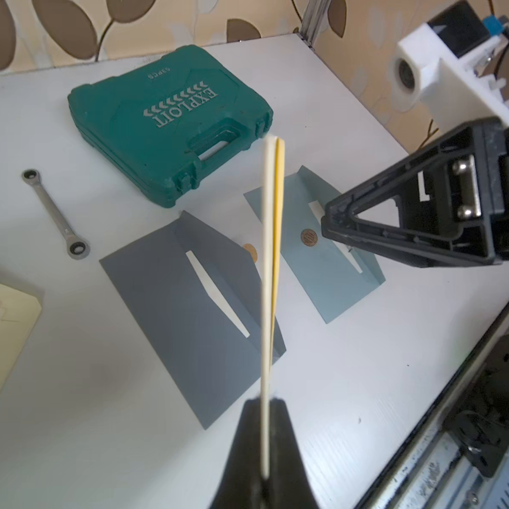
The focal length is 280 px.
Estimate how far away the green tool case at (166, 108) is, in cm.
40.8
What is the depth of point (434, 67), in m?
0.18
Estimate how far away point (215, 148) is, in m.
0.46
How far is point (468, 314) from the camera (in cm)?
44.3
